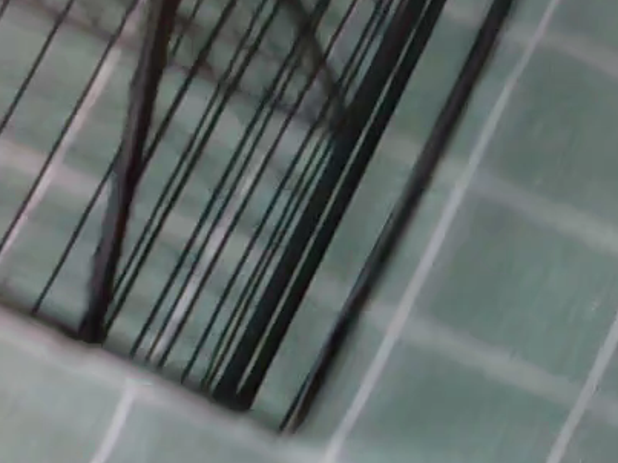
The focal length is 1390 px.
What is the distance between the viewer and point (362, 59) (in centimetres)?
36.6

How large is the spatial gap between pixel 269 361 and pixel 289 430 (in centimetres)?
1.7

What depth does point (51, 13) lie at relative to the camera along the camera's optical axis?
1.266 ft

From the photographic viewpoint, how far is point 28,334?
14.10 inches

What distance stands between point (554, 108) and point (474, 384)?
74 millimetres

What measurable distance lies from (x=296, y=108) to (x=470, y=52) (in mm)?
47

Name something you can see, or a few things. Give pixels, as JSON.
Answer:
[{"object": "wire rack", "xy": [181, 103]}]

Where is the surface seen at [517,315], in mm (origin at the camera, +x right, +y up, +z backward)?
(51, -20, -339)

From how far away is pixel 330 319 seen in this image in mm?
345

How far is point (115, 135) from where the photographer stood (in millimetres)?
370

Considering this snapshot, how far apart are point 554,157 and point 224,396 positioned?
10.1cm

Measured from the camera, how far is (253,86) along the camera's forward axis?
0.37 meters

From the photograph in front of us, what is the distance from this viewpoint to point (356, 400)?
1.110ft

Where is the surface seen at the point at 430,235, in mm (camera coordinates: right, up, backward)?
(30, -1, -349)

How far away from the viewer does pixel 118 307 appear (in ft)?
1.16
